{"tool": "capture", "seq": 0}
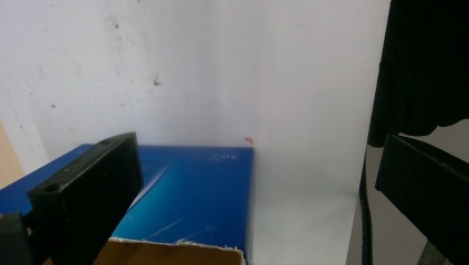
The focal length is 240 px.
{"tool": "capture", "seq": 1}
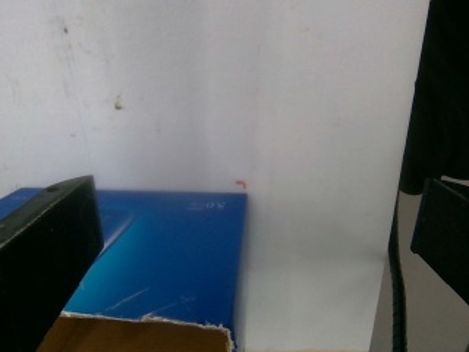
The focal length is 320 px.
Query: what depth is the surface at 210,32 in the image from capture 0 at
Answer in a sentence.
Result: The surface at 210,32 in the image from capture 0 appears at a camera distance of 26.4cm.
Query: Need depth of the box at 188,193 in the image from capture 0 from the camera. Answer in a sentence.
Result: In camera coordinates, the box at 188,193 in the image from capture 0 has a depth of 22.4cm.
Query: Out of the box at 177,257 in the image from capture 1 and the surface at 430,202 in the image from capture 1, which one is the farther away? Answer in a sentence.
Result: In terms of distance to the camera, between the box at 177,257 in the image from capture 1 and the surface at 430,202 in the image from capture 1 the larger belongs to the box at 177,257 in the image from capture 1.
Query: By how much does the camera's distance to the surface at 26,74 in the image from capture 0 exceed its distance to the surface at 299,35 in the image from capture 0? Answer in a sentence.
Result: The surface at 26,74 in the image from capture 0 is farther from the camera than the surface at 299,35 in the image from capture 0 by 5.4cm.
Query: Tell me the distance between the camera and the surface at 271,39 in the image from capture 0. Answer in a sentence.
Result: The depth at the surface at 271,39 in the image from capture 0 is 25.9cm.
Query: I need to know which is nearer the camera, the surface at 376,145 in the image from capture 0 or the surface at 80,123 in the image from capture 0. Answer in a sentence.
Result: Of the surface at 376,145 in the image from capture 0 and the surface at 80,123 in the image from capture 0, the one in front from the camera's view is the surface at 80,123 in the image from capture 0.
